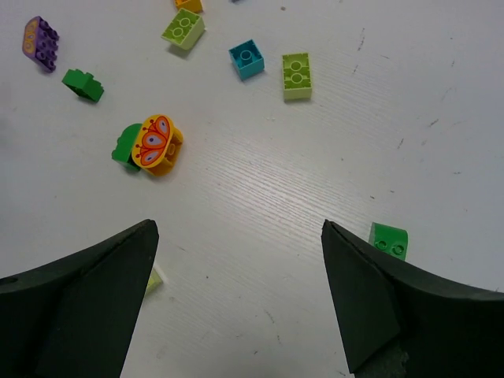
fingers to the dark green lego located at (389, 239) how far
Give it in centimetres. Digits only.
=> 20.1
What is the depth gap between the gripper fingertips and the purple lego located at (41, 37), along the approach direction only? Give it in centimetres. Digits only.
=> 32.6
Please report the left/right offset of the purple lego located at (41, 37) from the gripper. Give it in centimetres.
=> 27.1 left
